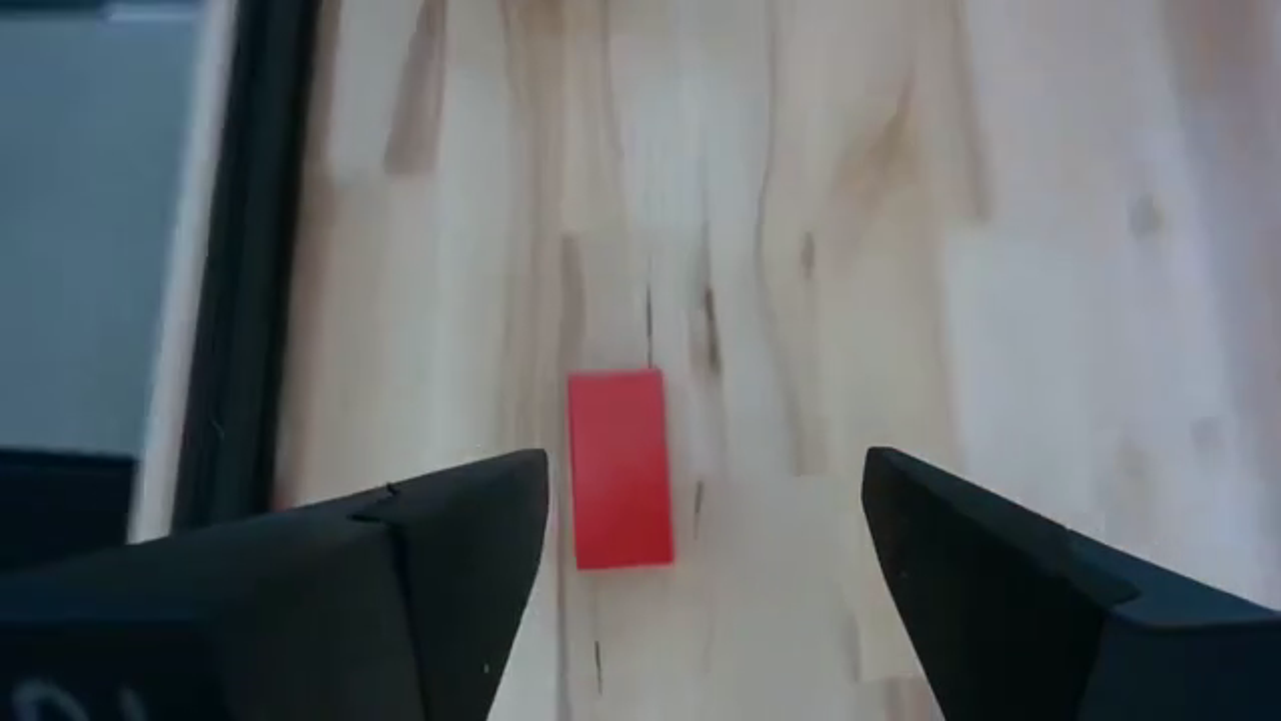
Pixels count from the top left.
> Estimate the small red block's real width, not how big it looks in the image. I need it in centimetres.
2.9 centimetres
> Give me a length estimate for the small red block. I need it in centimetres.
5.8 centimetres
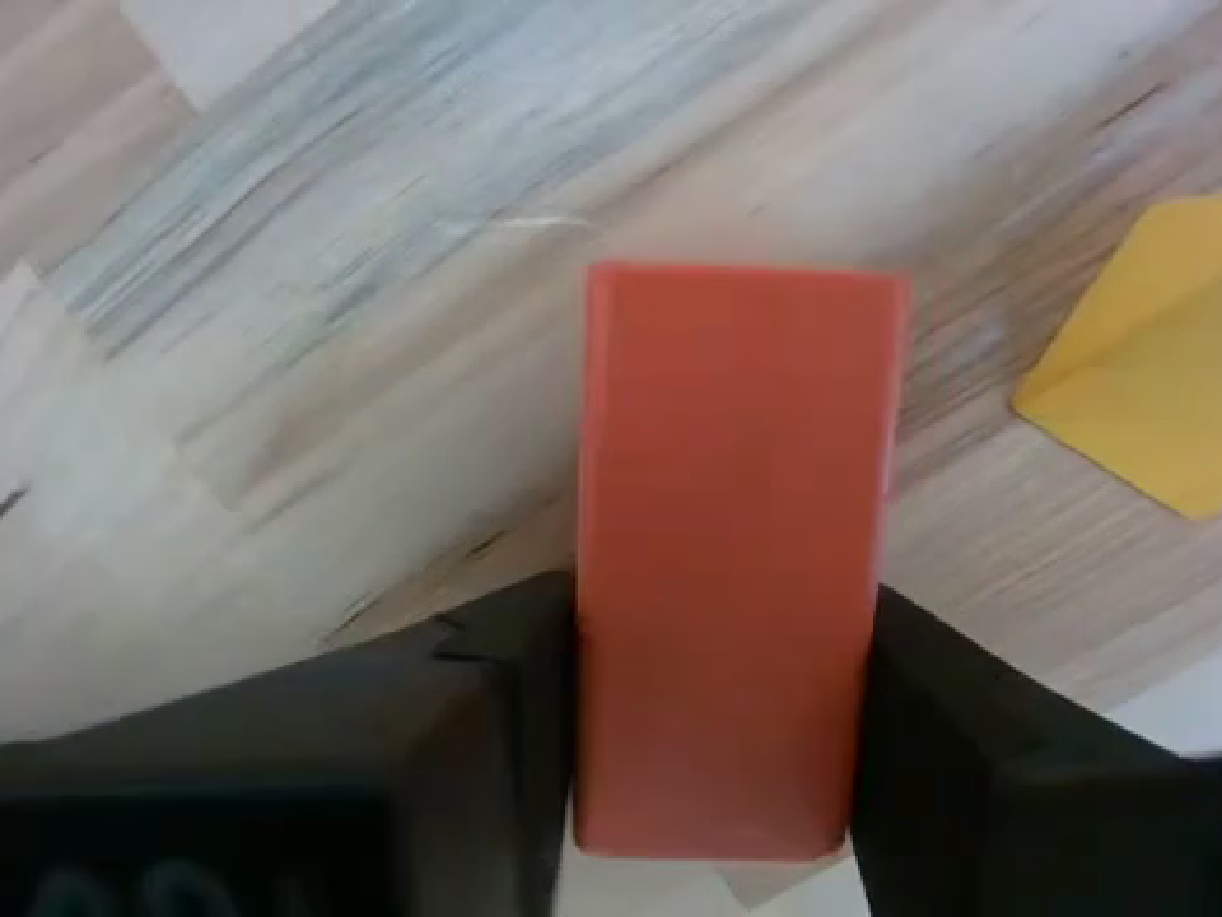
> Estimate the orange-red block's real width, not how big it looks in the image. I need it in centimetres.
3.1 centimetres
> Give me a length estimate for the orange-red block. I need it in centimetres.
6.4 centimetres
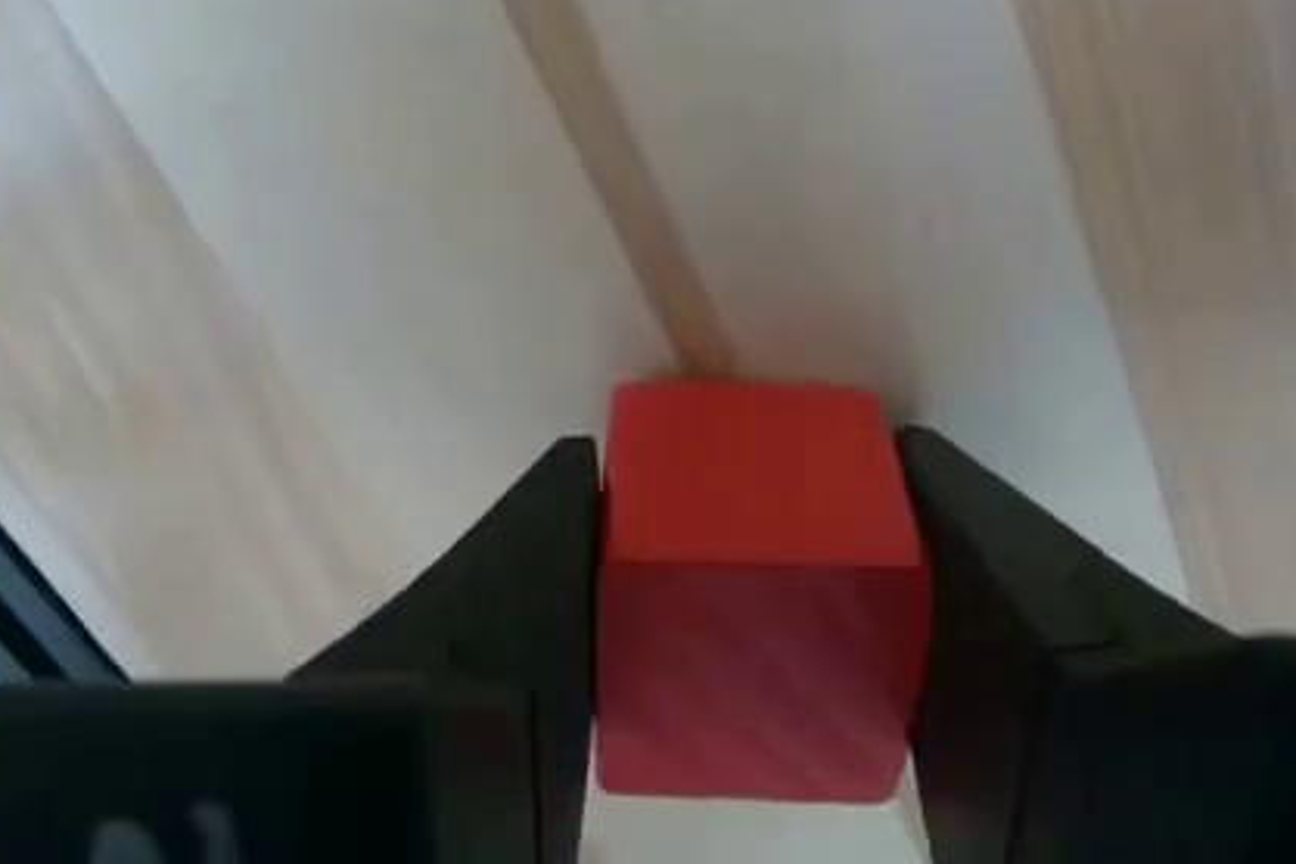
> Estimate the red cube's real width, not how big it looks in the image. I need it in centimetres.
2.6 centimetres
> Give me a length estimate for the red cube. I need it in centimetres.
3.9 centimetres
